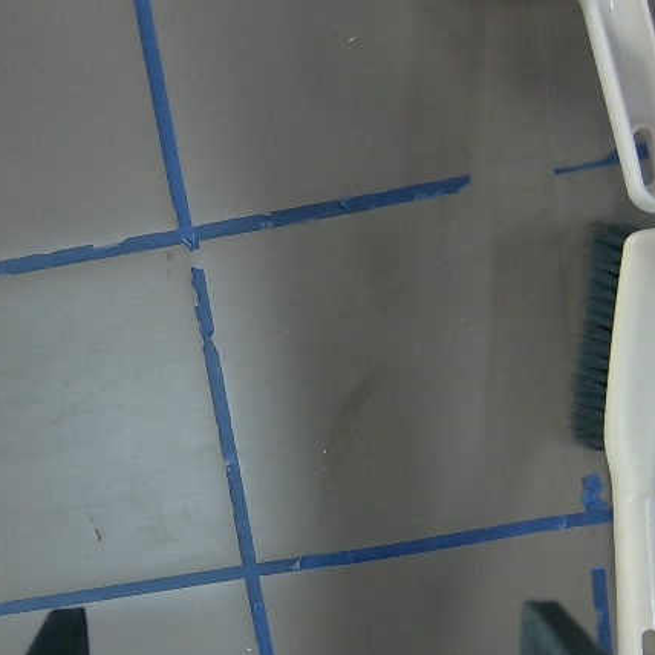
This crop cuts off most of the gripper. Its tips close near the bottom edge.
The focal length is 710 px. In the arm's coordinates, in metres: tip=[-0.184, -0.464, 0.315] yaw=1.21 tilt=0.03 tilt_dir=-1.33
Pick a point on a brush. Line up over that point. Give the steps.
Brush: at (637, 461)
Spot straight below the gripper: (278, 391)
Offset right in the picture ≈ 0.213 m
Offset up in the picture ≈ -0.038 m
Picture right, in the arm's axes = (cos(yaw), sin(yaw)) = (cos(1.21), sin(1.21)) = (0.353, 0.936)
Picture up, in the arm's axes = (-sin(yaw), cos(yaw)) = (-0.936, 0.353)
Move = offset right × picture right + offset up × picture up = 0.213 × (0.353, 0.936) + (-0.038) × (-0.936, 0.353) = (0.111, 0.186) m
New position = tip + move = (-0.184, -0.464) + (0.111, 0.186) = (-0.073, -0.278) m
Distance to move = √(0.111² + 0.186²) = 0.217 m
Lined up already (within 0.02 m)? 0.217 ≥ 0.02, so no
